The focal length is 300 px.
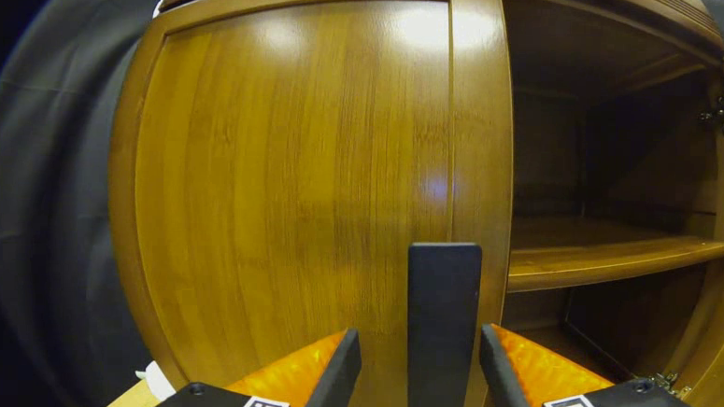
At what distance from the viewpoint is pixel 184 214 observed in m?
0.17

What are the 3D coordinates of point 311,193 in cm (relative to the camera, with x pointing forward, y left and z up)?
(15.7, 2.7, 0.6)

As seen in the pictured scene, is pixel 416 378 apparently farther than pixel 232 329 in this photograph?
No

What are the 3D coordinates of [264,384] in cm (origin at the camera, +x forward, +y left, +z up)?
(8.6, 3.9, -7.3)

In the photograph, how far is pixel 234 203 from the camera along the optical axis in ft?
0.53

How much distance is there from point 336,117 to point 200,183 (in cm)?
9.5

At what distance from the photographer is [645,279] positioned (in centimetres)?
25.2

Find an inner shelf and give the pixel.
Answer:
[608, 254]

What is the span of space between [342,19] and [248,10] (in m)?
0.07

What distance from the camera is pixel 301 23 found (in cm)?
15.1

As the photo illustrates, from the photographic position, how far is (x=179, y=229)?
169 millimetres

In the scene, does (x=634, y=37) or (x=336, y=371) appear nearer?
(x=336, y=371)

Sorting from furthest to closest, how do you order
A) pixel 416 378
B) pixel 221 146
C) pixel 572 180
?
pixel 572 180, pixel 221 146, pixel 416 378

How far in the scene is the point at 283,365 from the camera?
0.10 m

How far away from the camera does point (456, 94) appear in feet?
0.47

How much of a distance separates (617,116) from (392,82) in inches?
16.87

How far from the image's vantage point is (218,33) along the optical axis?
156 millimetres

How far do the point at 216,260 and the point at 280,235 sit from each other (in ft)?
0.17
